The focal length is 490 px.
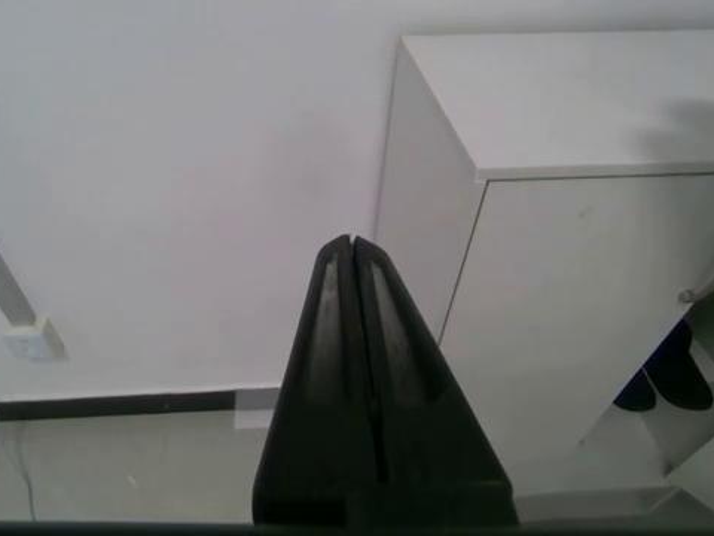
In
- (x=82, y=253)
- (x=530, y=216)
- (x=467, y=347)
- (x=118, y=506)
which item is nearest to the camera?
(x=530, y=216)

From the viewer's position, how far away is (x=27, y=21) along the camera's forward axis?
416 mm

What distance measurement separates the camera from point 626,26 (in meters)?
0.531

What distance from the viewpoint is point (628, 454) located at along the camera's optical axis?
77.4cm

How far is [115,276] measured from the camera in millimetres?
623

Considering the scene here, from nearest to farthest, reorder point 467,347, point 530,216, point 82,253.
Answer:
point 530,216 < point 467,347 < point 82,253

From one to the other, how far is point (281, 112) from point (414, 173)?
174 millimetres

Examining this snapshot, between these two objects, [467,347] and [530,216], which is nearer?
[530,216]

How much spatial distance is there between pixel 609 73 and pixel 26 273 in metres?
0.685

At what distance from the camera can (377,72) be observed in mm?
504

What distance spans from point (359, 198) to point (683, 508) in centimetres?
77.6

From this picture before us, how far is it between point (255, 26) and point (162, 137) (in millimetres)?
154

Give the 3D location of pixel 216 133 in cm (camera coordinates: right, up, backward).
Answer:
(-15.5, 14.7, -51.8)

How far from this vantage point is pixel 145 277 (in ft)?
2.079

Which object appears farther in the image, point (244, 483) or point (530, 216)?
point (244, 483)

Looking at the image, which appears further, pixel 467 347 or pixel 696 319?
pixel 696 319

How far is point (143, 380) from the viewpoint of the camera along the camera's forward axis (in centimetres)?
78.4

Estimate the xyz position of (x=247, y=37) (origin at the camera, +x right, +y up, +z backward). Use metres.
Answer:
(-0.108, 0.224, -0.464)

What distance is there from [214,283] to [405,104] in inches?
14.14

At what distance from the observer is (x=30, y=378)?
28.97 inches

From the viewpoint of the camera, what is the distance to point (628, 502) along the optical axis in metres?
0.836

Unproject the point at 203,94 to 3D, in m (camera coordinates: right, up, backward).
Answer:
(-0.161, 0.180, -0.490)

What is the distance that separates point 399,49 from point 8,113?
400 millimetres
